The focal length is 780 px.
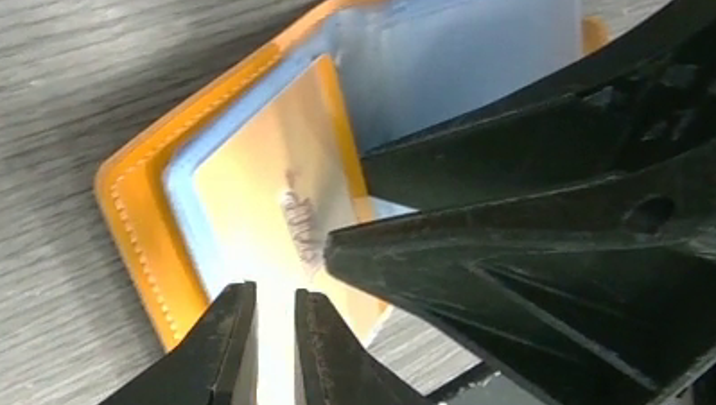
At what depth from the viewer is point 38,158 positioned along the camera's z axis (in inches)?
6.41

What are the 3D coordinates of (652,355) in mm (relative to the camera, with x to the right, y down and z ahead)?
(62, 33, 171)

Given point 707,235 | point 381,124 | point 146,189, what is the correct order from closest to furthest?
point 707,235, point 146,189, point 381,124

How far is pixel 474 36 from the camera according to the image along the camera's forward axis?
0.223m

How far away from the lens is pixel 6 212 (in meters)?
0.162

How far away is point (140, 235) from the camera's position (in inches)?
6.54

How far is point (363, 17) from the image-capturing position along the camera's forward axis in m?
0.202

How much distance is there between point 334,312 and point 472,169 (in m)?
0.093

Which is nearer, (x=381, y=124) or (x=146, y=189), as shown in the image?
(x=146, y=189)

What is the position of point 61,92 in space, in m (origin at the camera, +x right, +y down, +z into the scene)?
(-0.064, -0.024, 0.161)

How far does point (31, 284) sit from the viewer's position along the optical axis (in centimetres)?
17.2

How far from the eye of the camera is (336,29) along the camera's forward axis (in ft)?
0.648

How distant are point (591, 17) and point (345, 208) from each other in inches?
4.69

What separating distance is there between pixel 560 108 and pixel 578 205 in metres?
0.038

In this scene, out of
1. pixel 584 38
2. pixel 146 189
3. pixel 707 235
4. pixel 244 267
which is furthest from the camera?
pixel 584 38

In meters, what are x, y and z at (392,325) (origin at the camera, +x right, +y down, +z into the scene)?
(0.011, 0.041, 0.264)

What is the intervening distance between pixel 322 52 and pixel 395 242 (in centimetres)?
5.2

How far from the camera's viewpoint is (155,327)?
20.0 cm

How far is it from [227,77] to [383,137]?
5.5 centimetres

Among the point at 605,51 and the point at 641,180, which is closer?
the point at 641,180

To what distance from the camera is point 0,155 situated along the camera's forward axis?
15.7 cm

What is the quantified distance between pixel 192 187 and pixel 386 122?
0.069 m
